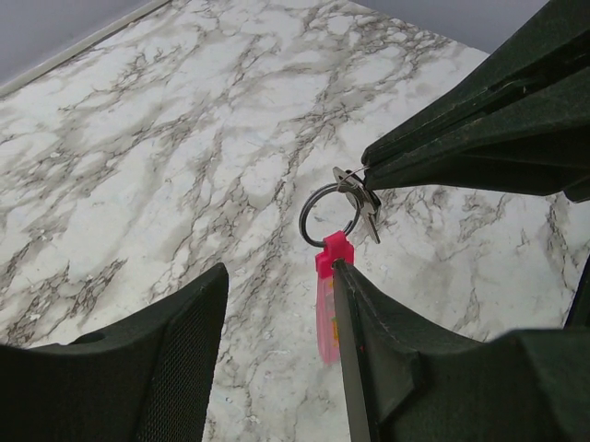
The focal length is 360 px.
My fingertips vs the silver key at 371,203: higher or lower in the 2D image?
Lower
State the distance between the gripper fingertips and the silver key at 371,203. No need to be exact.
Approximately 0.05 metres
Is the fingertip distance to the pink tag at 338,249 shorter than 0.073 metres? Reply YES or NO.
YES
